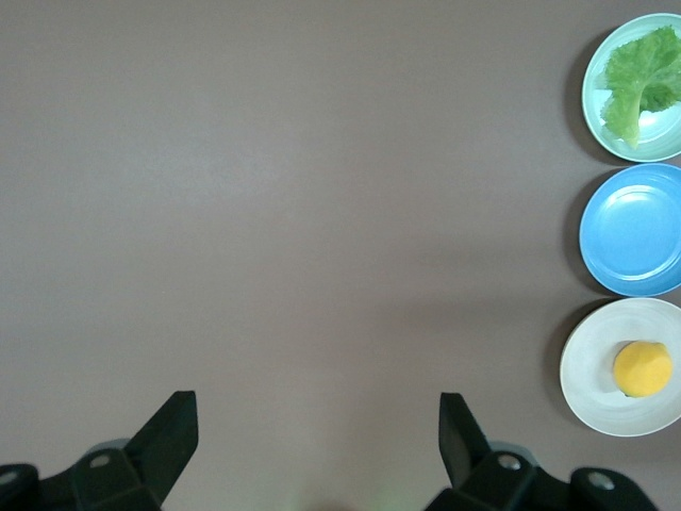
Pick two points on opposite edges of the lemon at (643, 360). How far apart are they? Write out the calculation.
True size ≈ 8.2 cm
Opposite edges: (643, 341), (643, 396)
Size in the image = 396 - 341 = 55 px
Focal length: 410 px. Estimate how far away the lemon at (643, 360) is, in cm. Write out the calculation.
Distance from the camera = focal length * true size / size in the image = 410 * 8.2 / 55 = 61.1 cm
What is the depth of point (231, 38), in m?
0.59
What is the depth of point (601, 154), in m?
0.61
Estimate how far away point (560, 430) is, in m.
0.67
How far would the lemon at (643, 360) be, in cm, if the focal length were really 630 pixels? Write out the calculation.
Distance from the camera = focal length * true size / size in the image = 630 * 8.2 / 55 = 93.9 cm
